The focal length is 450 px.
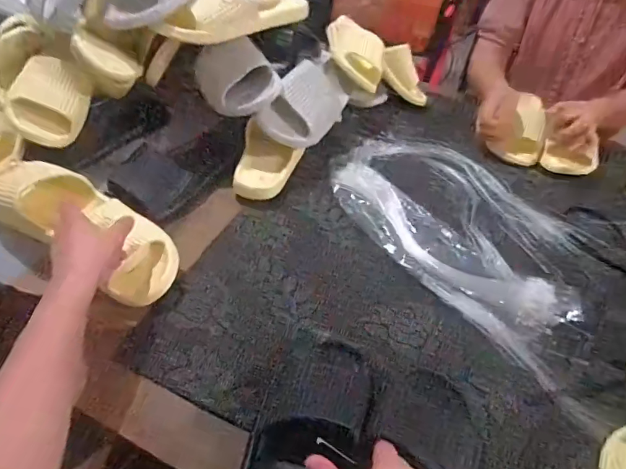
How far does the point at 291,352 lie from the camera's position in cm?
53.6

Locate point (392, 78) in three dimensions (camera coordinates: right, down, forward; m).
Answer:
(0.165, -0.327, 0.966)

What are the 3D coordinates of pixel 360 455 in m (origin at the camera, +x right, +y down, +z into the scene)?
(0.047, 0.223, 0.449)

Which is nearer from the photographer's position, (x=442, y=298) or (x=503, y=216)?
(x=442, y=298)

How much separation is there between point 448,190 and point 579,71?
0.56 meters

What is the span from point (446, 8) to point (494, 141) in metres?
0.79

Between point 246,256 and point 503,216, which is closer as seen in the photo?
point 246,256

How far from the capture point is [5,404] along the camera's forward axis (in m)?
0.37

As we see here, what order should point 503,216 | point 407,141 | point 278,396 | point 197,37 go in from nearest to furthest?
point 278,396
point 197,37
point 503,216
point 407,141

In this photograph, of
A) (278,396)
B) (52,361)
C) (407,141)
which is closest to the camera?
(52,361)

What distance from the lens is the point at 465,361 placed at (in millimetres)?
565

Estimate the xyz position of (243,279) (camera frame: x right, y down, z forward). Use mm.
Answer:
(-97, 62, 611)

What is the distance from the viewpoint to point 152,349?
517 millimetres

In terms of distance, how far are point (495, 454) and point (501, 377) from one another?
9.7cm

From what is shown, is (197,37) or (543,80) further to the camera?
(543,80)

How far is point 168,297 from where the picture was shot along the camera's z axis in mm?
572

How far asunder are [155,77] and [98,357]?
0.47 m

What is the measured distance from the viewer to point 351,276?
0.63m

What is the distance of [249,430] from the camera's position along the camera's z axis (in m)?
0.47

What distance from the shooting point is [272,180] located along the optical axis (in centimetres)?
73.0

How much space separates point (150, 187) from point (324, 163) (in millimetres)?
302

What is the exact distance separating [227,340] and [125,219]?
0.19 metres

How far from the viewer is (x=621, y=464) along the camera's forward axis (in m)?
0.49
